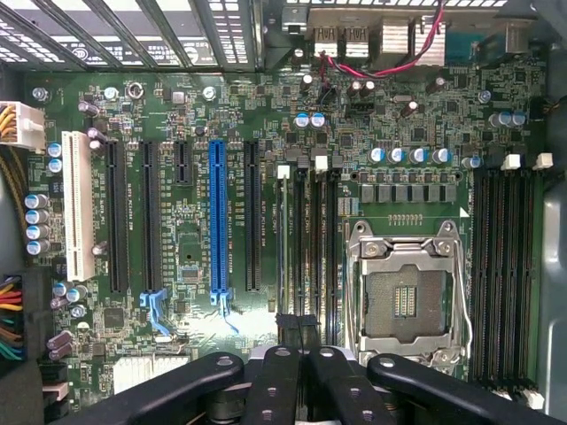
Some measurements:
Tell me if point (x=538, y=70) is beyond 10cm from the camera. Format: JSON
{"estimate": true}
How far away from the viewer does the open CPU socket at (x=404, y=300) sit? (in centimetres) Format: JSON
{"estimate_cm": 22.0}
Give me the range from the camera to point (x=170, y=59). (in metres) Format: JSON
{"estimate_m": 0.194}
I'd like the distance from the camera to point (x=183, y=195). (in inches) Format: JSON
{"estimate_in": 8.4}
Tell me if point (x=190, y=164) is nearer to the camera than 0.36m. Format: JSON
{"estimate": true}
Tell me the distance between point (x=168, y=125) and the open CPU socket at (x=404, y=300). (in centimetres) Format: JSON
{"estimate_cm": 18.2}
